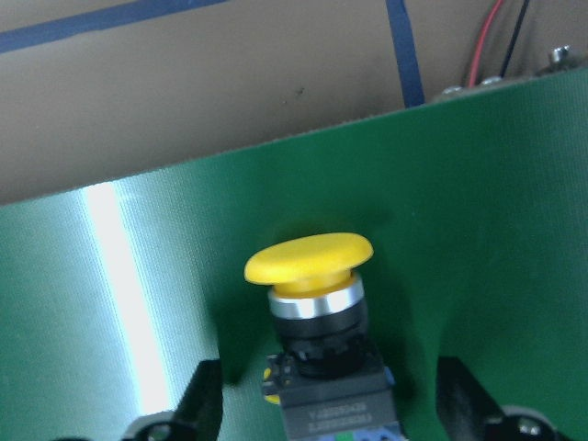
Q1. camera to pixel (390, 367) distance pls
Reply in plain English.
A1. Looking through the camera, pixel (390, 367) is about 15.5 centimetres away.

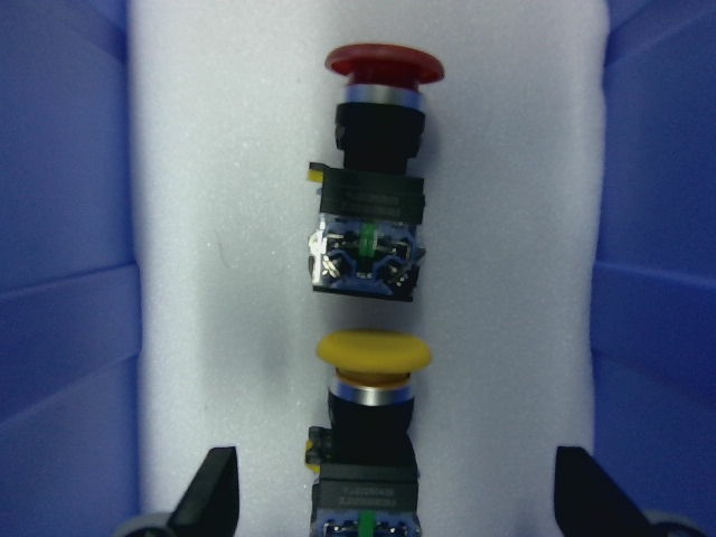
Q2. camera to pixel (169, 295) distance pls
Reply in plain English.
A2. Looking through the camera, pixel (169, 295) is about 19.8 centimetres away.

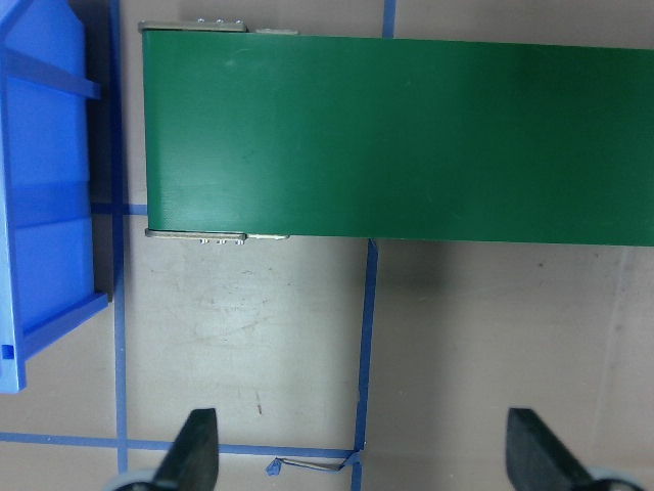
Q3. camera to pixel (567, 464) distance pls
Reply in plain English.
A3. Looking through the camera, pixel (567, 464) is about 11.2 centimetres away.

